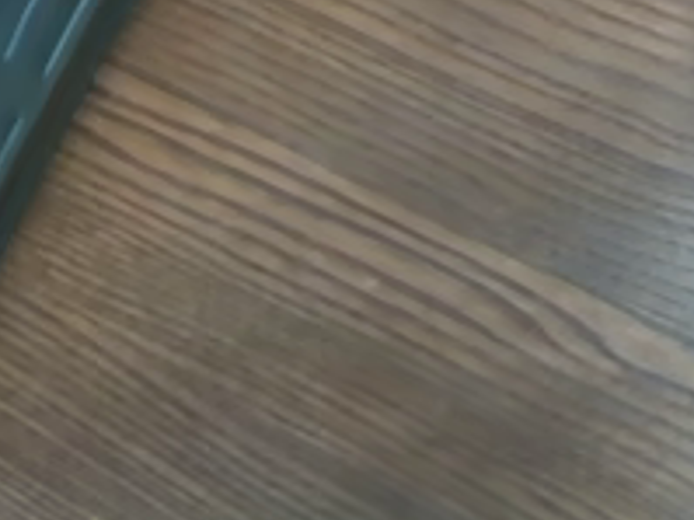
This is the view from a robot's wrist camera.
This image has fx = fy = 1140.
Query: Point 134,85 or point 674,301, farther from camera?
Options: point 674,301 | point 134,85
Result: point 134,85
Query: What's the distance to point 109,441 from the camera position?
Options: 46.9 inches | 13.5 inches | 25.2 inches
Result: 13.5 inches
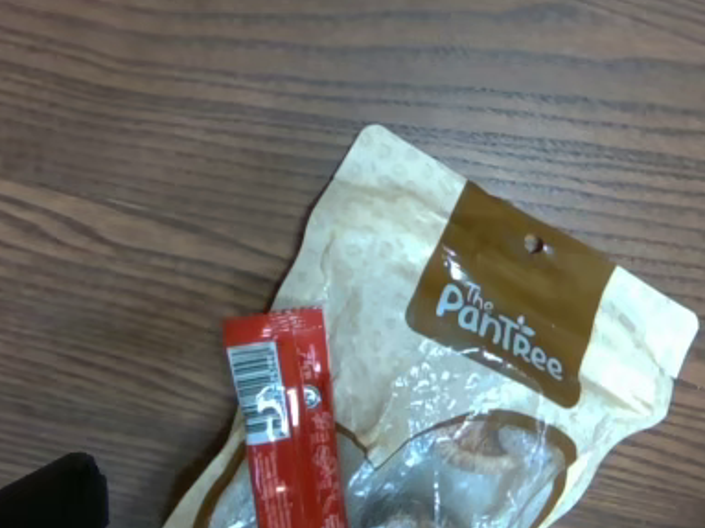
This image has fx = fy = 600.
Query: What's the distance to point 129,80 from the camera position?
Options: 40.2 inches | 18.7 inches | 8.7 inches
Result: 8.7 inches
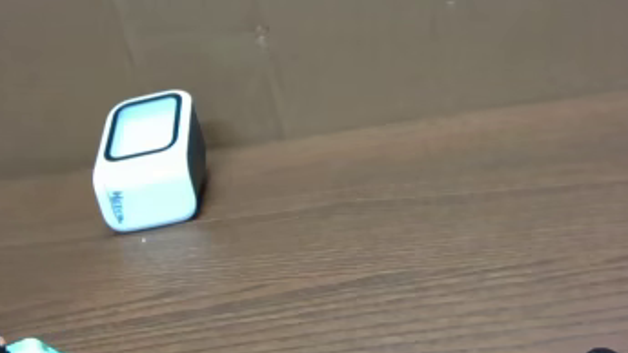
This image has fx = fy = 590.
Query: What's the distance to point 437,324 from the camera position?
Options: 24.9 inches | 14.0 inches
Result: 14.0 inches
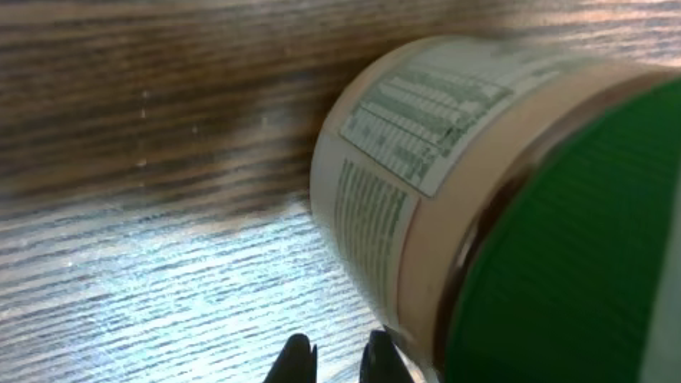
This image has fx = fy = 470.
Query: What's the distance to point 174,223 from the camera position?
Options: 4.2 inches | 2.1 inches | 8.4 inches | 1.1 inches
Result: 4.2 inches
